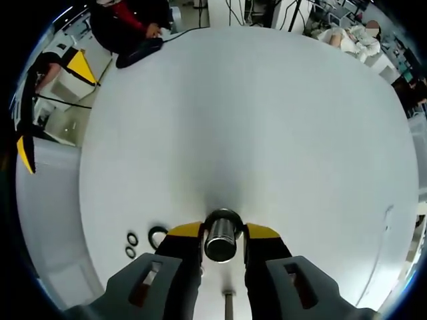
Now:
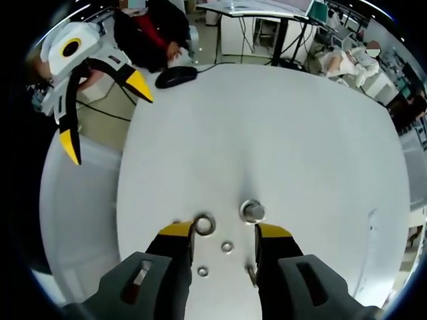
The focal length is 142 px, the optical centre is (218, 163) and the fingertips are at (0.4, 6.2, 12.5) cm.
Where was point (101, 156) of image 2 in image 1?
[62, 157]
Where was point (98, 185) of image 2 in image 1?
[63, 189]
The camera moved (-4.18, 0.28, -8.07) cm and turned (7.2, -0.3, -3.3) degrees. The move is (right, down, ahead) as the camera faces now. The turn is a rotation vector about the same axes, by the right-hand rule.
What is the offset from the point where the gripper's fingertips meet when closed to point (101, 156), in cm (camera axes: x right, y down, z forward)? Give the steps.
Match in image 1: (62, 157)
Lens distortion: too large to triangulate
Depth by eye: about 21.6 cm
Right of the camera: about -23.8 cm
Down from the camera: about -1.4 cm
Offset = (right, down, depth) - fingertips = (-23.8, -1.4, 21.6) - (0.4, 6.2, 12.5) = (-24.2, -7.6, 9.1) cm
Is that point where the fingertips would close? no
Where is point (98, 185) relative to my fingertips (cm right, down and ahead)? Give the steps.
Match in image 1: (63, 189)
Lens distortion: too large to triangulate
Depth by eye: about 21.1 cm
Right of the camera: about -24.7 cm
Down from the camera: about 4.5 cm
Offset = (right, down, depth) - fingertips = (-24.7, 4.5, 21.1) - (0.4, 6.2, 12.5) = (-25.1, -1.7, 8.6) cm
Is that point where the fingertips would close? no
